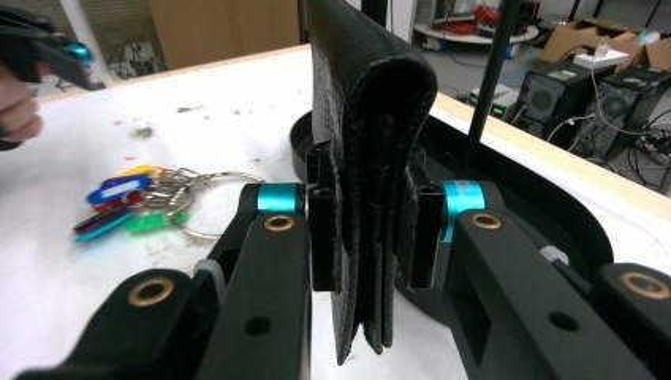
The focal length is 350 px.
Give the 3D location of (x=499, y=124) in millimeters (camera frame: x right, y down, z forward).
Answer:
(215, -85, 450)

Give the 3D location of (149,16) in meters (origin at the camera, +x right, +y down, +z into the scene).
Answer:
(-1.048, -0.975, 1.926)

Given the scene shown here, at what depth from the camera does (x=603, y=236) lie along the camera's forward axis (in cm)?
23.1

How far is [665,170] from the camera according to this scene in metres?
1.406

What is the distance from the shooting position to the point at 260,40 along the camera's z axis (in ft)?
6.288

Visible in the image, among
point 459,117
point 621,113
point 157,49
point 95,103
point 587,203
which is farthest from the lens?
point 157,49

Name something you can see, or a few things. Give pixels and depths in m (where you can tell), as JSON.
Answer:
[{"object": "wallet", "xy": [367, 102]}, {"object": "keys", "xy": [135, 203], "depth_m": 0.288}]

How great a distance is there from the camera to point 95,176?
33.7cm

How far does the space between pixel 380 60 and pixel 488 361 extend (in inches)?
2.43

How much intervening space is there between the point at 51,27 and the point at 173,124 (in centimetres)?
17.5

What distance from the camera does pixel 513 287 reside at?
0.185ft

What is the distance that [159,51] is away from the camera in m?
2.025

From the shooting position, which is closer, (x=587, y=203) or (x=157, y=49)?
(x=587, y=203)

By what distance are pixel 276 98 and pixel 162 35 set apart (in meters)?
1.618

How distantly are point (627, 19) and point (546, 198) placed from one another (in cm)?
309.5

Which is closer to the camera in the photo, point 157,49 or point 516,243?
point 516,243

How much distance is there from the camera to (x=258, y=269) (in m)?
0.061

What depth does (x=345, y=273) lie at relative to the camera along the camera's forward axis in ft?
0.312
